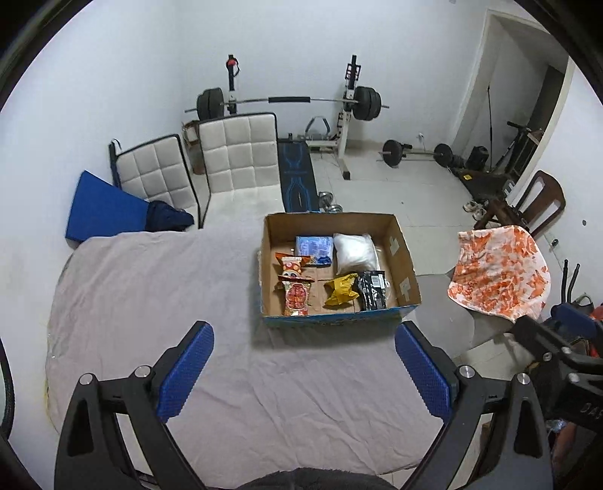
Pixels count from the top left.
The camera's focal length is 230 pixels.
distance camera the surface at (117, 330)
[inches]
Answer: About 18.0 in
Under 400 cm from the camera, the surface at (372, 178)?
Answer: Yes
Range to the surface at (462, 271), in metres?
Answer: About 0.891 m
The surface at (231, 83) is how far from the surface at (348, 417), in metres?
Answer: About 2.117 m
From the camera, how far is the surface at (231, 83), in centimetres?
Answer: About 142.5 cm
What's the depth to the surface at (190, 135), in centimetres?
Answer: About 172.6 cm
